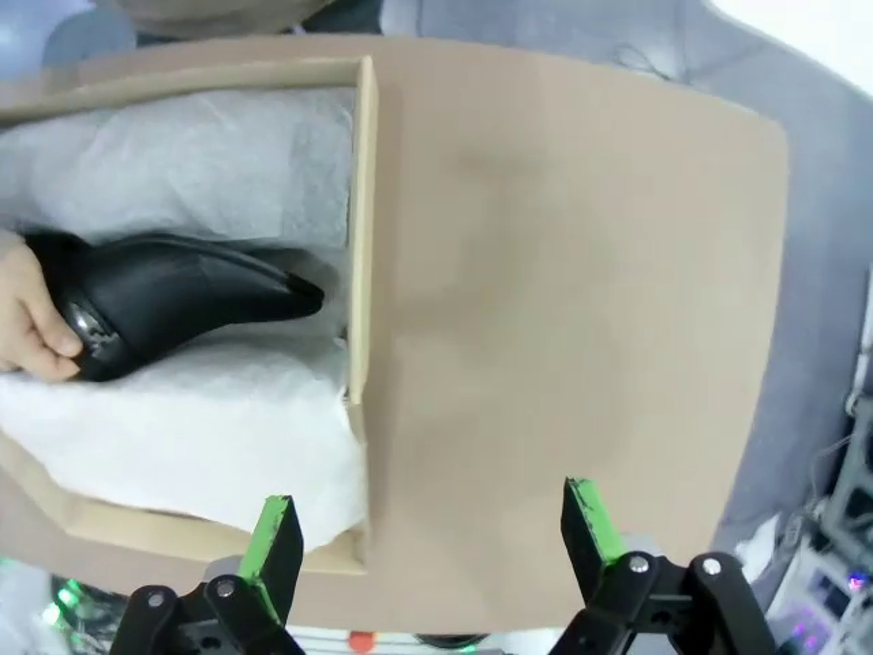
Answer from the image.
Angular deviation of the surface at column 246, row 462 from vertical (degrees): 57°
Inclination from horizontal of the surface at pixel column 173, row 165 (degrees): 5°
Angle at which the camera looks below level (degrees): 77°
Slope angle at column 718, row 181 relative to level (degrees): 0°
